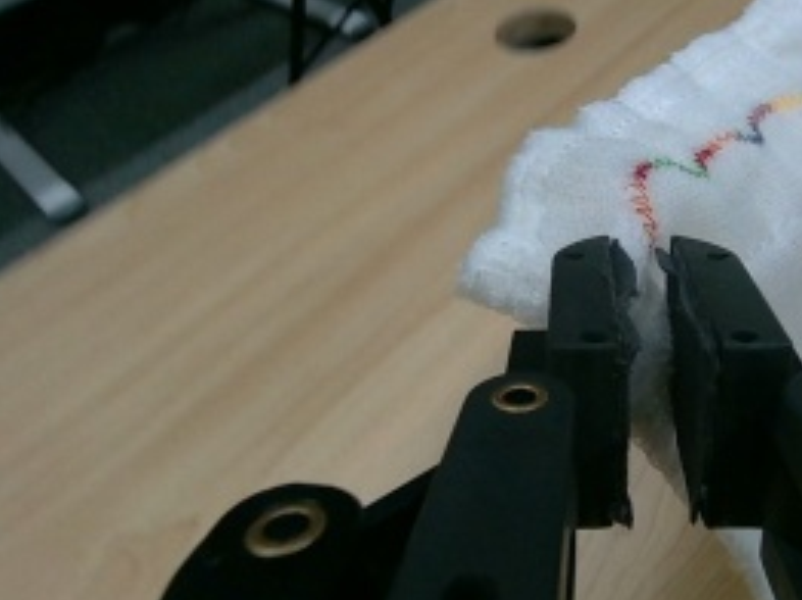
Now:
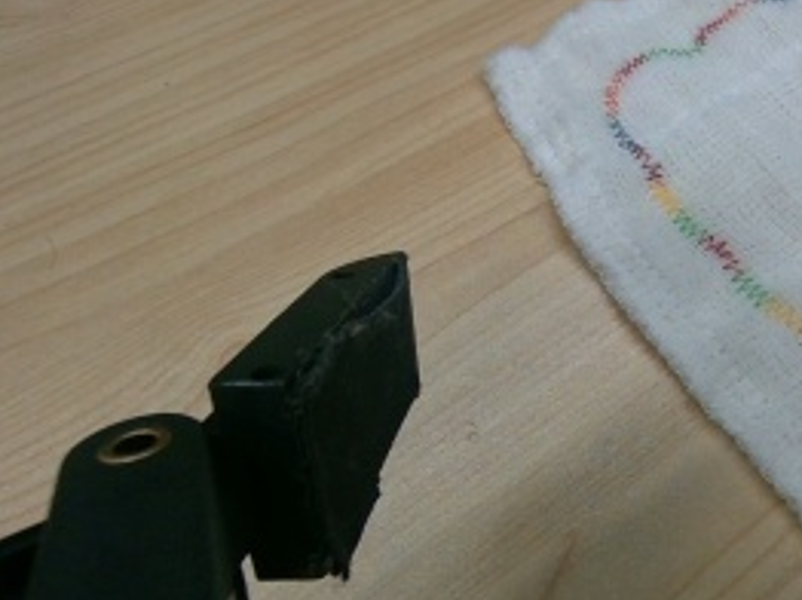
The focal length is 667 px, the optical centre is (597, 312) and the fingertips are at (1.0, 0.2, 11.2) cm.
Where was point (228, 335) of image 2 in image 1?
[110, 534]
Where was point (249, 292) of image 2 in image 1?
[121, 502]
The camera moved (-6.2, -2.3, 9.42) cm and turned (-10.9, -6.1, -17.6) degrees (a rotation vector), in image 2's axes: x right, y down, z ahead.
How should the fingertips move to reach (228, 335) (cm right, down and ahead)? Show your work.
In image 1: (110, 534)
Lens distortion: small
Corrected for the turn = (110, 534) rotated by (10.9, 6.1, 17.6) degrees = (199, 261)
Disparity in y = 261 - 335 = -74 px
Pixels from centre = 261 - 312 = -51 px
Depth = (focal length × move down - pixels from centre × move ahead) / disparity = (667 × (-2.3) - (-51) × 9.42) / (-74) = (-1534.1 - (-480.42)) / (-74) = -1053.68 / (-74) = 14.2 cm
Right of the camera = (x - centre x) × depth / focal length = (228 - 597) × 14.2 / 667 = -7.9 cm
Down from the camera = (y - centre y) × depth / focal length = (335 - 312) × 14.2 / 667 = 0.5 cm
Offset = (right, down, depth) - fingertips = (-7.9, 0.5, 14.2) - (1.0, 0.2, 11.2) = (-8.9, 0.3, 3.0) cm
If I closed now, would that point be between the fingertips? no
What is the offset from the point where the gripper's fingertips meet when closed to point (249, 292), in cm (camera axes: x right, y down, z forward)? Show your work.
In image 1: (121, 502)
Lens distortion: small
Corrected for the turn = (121, 502) rotated by (10.9, 6.1, 17.6) degrees = (213, 236)
Disparity in y = 236 - 292 = -56 px
Pixels from centre = 236 - 312 = -76 px
Depth = (focal length × move down - pixels from centre × move ahead) / disparity = (667 × (-2.3) - (-76) × 9.42) / (-56) = (-1534.1 - (-715.92)) / (-56) = -818.18 / (-56) = 14.6 cm
Right of the camera = (x - centre x) × depth / focal length = (249 - 597) × 14.6 / 667 = -7.6 cm
Down from the camera = (y - centre y) × depth / focal length = (292 - 312) × 14.6 / 667 = -0.4 cm
Offset = (right, down, depth) - fingertips = (-7.6, -0.4, 14.6) - (1.0, 0.2, 11.2) = (-8.6, -0.6, 3.4) cm
If I closed now, would that point be between the fingertips? no
